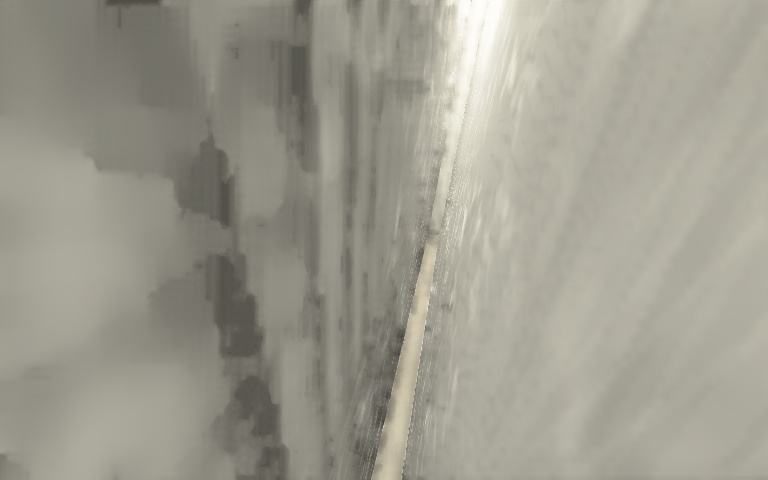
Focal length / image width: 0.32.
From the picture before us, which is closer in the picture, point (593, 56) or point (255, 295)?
point (255, 295)

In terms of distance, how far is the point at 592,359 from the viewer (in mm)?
63

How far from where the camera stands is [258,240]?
0.203 feet

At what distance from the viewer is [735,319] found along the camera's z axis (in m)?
0.036

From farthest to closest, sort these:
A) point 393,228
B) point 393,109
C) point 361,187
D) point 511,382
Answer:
point 393,228 → point 393,109 → point 361,187 → point 511,382

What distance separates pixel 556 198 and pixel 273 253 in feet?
0.324

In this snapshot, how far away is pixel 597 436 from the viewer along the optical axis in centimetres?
5.7

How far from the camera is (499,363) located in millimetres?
127

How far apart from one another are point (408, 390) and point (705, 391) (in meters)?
1.037

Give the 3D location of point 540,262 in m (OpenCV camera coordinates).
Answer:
(0.060, 0.009, 0.103)

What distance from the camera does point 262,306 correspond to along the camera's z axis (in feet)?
0.225

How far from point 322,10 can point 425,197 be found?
2.136 ft

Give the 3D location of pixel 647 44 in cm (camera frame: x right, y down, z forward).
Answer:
(6.4, -4.7, 6.5)

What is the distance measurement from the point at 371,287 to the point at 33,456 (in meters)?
0.181

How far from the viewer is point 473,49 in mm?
1428

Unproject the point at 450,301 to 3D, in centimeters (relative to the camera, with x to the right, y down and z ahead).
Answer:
(9.5, 8.8, 38.4)

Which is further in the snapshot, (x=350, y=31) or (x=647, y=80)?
(x=350, y=31)

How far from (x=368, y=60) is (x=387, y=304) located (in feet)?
0.886

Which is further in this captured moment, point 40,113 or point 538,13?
point 538,13

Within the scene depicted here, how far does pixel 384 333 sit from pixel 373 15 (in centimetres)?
33.3

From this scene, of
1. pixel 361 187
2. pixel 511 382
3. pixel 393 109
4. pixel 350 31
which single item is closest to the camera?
pixel 350 31

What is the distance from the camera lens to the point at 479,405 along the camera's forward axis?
0.146 metres

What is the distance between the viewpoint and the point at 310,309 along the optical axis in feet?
0.325
